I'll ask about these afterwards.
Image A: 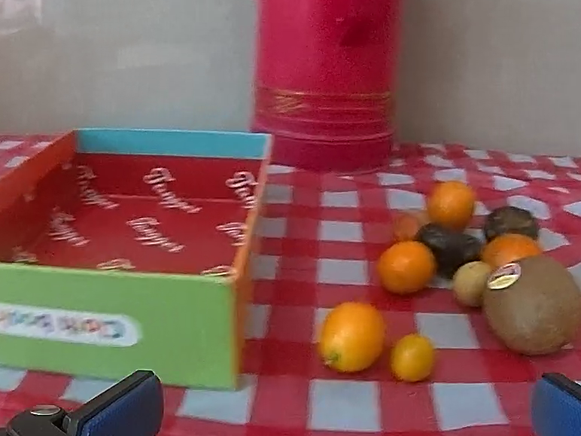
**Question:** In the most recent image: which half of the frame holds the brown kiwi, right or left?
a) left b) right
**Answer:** b)

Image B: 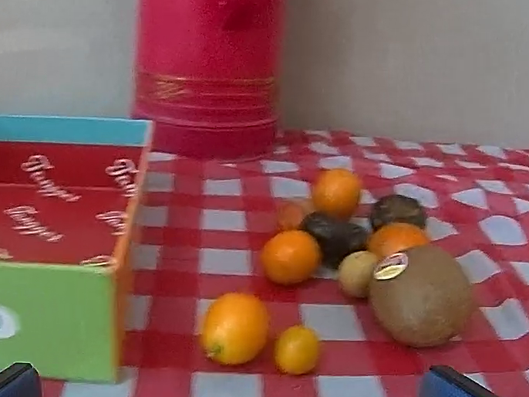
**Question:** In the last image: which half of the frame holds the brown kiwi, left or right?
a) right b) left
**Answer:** a)

